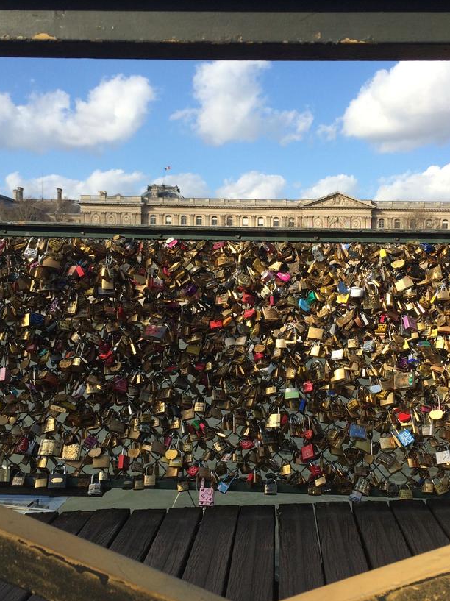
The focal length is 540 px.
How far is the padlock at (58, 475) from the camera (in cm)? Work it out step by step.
Edge pixels: (57, 463), (57, 489)
True span ≈ 13.4 cm
Span in the image = 489 − 463 = 26 px
Depth = focal length × true span / span in the image = 540 × 13.4 / 26 = 278.3 cm
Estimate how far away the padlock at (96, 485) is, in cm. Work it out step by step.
Edge pixels: (96, 472), (97, 497)
True span ≈ 12.7 cm
Span in the image = √((97 − 96)² + (497 − 472)²) = 25 px
Depth = focal length × true span / span in the image = 540 × 12.7 / 25 = 274.3 cm
